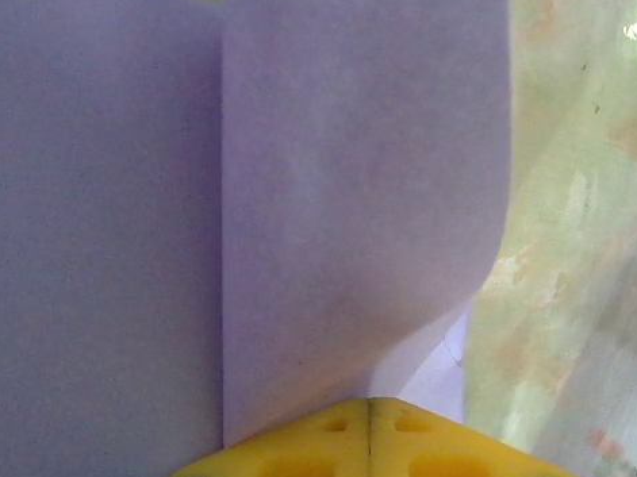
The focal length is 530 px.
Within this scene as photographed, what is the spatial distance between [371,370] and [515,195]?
56 millimetres

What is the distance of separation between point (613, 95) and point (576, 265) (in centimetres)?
5.1

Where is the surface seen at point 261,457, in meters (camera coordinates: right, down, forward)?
(-0.007, 0.029, 0.072)

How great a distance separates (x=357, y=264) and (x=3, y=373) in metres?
0.042

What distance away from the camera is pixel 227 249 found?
0.067 metres

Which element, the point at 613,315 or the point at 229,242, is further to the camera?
the point at 613,315

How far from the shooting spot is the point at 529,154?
0.117 metres

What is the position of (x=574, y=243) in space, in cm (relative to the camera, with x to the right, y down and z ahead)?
(7.5, 0.2, 14.9)

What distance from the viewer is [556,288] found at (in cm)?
14.7

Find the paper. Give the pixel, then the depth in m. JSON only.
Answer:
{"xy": [350, 173], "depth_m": 0.068}

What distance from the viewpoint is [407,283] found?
0.081 metres

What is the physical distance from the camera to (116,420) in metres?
0.063

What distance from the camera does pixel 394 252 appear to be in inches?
3.00

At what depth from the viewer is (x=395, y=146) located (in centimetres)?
6.9

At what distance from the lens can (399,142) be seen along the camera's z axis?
0.226 ft

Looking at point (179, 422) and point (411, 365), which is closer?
point (179, 422)

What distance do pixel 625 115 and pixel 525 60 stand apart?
7.0cm

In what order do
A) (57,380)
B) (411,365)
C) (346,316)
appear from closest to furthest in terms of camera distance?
(57,380) → (346,316) → (411,365)
